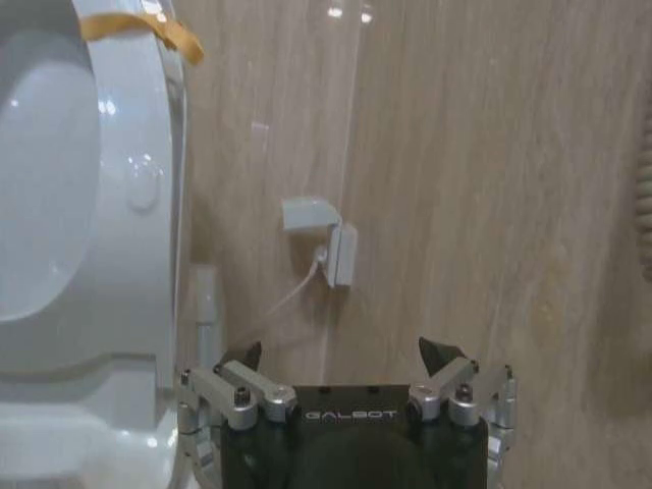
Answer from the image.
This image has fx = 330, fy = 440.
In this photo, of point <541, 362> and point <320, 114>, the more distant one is point <320, 114>.
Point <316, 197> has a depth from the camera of 72.3 cm.
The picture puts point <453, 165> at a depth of 33.1 cm.
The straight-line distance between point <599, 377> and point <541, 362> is 3.5 cm.
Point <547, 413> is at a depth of 20.8 cm.
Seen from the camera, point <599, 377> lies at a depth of 18.1 cm.
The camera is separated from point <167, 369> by 38.8 cm.
